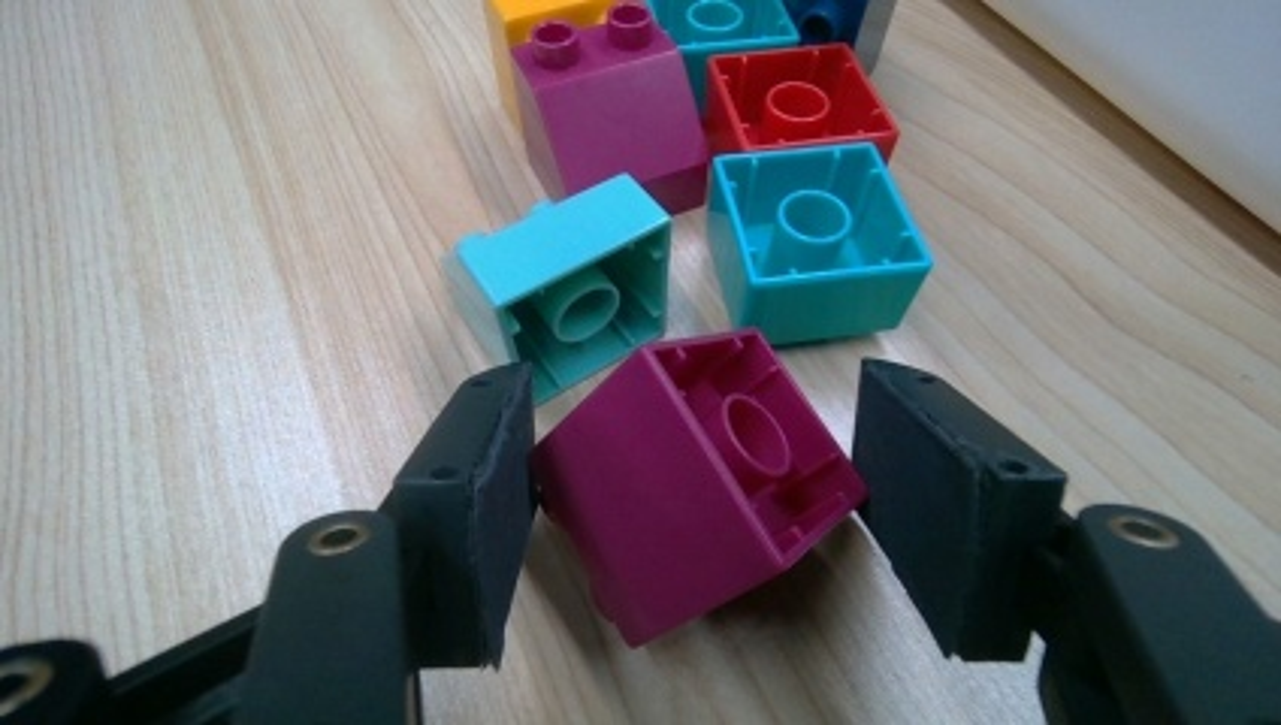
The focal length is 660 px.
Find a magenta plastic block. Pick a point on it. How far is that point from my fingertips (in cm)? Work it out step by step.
Where the fingertips would meet: pixel (691, 400), depth ~ 11.2 cm
Magenta plastic block: pixel (699, 481), depth ~ 6.9 cm
Ahead = object depth - fingertip depth = 6.9 - 11.2 = -4.3 cm
Right of the fingertips ~ -0.3 cm
Down from the fingertips ~ 0.6 cm
Straight-line distance = sqrt(ahead**2 + right**2 + down**2) = sqrt((-4.3)**2 + (-0.3)**2 + 0.6**2) = 4.4 cm
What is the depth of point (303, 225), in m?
0.15
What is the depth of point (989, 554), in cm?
6.7
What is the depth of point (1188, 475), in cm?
11.4
